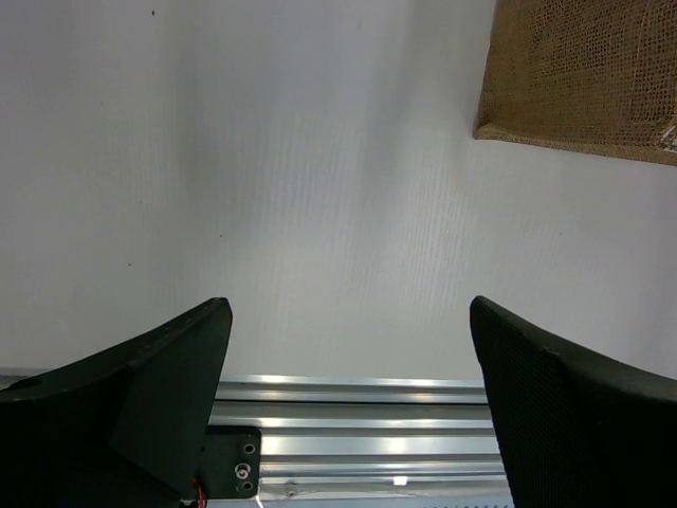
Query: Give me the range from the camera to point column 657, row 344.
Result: 39.3 cm.
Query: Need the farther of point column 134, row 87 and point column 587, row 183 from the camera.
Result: Point column 587, row 183.
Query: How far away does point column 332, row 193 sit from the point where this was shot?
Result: 30.7 cm.
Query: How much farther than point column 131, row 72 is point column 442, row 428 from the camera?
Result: 11.9 cm.
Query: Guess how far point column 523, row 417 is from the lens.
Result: 10.3 cm.
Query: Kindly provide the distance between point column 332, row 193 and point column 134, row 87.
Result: 14.9 cm.
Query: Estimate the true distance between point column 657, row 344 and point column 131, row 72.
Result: 50.2 cm.
